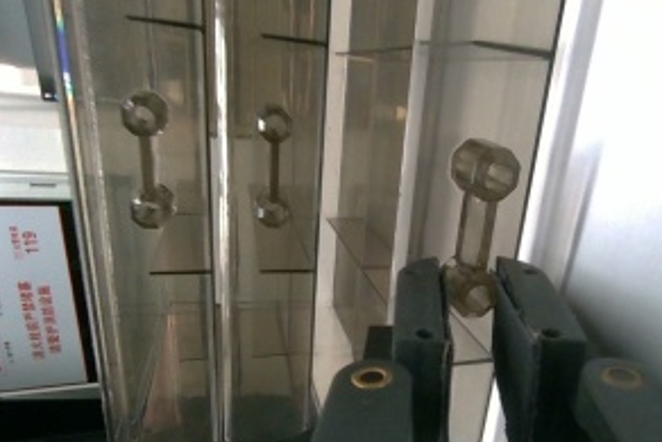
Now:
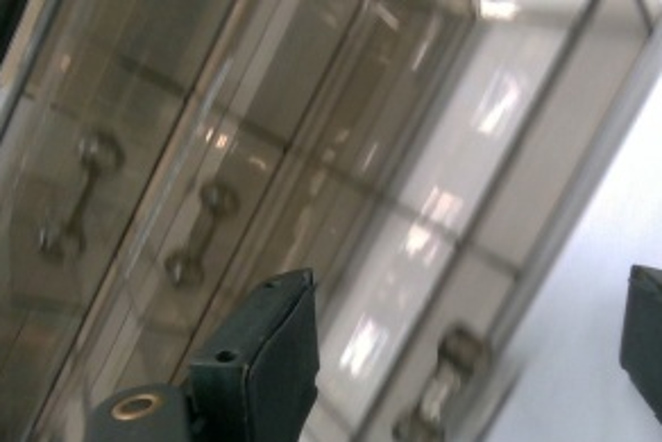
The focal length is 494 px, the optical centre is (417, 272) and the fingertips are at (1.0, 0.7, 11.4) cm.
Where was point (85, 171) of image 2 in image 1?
[139, 138]
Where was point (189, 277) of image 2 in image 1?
[279, 216]
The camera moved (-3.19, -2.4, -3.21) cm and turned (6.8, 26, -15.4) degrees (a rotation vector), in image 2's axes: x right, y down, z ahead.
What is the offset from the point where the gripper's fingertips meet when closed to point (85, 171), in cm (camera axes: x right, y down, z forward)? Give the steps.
Match in image 1: (139, 138)
Lens distortion: small
Corrected for the turn = (139, 138) rotated by (-6.8, -26, 15.4) degrees = (-194, 16)
Disparity in x = -194 − 85 = -279 px
Pixels from centre = -194 − 417 = -611 px
Depth = (focal length × move right − pixels from centre × move ahead) / disparity = (494 × (-3.19) − (-611) × (-3.21)) / (-279) = (-1575.86 − 1961.31) / (-279) = -3537.17 / (-279) = 12.7 cm
Right of the camera ≈ -8.7 cm
Down from the camera ≈ -2.6 cm
Offset = (right, down, depth) − fingertips = (-8.7, -2.6, 12.7) − (1.0, 0.7, 11.4) = (-9.7, -3.3, 1.3) cm
Would the fingertips close on that exact spot? no
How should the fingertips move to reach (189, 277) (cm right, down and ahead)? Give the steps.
Match in image 1: (279, 216)
Lens distortion: small
Corrected for the turn = (279, 216) rotated by (-6.8, -26, 15.4) degrees = (5, 189)
Disparity in x = 5 − 189 = -184 px
Pixels from centre = 5 − 417 = -412 px
Depth = (focal length × move right − pixels from centre × move ahead) / disparity = (494 × (-3.19) − (-412) × (-3.21)) / (-184) = (-1575.86 − 1322.52) / (-184) = -2898.38 / (-184) = 15.8 cm
Right of the camera = (x − centre x) × depth / focal length = (189 − 417) × 15.8 / 494 = -7.3 cm
Down from the camera = (y − centre y) × depth / focal length = (277 − 272) × 15.8 / 494 = 0.2 cm
Offset = (right, down, depth) − fingertips = (-7.3, 0.2, 15.8) − (1.0, 0.7, 11.4) = (-8.3, -0.5, 4.4) cm
Would the fingertips close on that exact spot? no
